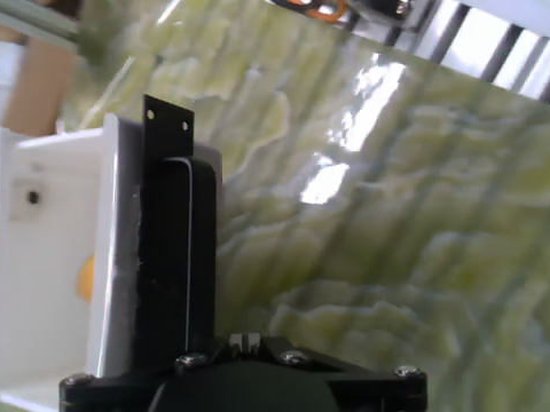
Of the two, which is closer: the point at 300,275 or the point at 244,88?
the point at 300,275

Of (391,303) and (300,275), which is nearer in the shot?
(391,303)

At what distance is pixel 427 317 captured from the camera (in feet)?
1.152

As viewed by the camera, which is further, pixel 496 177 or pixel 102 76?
pixel 102 76

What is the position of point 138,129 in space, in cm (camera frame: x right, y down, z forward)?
(-7.4, -4.1, 27.7)

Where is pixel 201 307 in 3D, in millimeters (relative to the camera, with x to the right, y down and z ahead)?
(-37, 51, 257)

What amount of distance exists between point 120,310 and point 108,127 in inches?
3.77

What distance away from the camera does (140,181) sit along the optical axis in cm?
27.3

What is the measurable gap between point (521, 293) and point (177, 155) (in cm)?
22.3

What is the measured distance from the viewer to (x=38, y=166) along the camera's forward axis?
0.329 metres

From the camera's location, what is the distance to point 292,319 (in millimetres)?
409

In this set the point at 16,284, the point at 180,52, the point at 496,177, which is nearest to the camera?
the point at 16,284

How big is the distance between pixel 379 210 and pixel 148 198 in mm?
180

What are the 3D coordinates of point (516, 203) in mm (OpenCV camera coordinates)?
(149, -2, 329)

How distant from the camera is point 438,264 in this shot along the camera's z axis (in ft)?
1.153

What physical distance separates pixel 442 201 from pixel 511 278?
0.064 metres

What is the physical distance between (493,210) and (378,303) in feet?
0.327

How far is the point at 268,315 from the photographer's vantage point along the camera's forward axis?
0.422 metres

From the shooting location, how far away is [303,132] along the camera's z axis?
424mm

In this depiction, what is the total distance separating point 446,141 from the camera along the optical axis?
0.358 metres

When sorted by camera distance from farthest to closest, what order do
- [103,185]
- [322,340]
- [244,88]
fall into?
[244,88] > [322,340] > [103,185]

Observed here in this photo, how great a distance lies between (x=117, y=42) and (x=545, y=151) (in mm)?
431

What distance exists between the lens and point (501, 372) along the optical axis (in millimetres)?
324
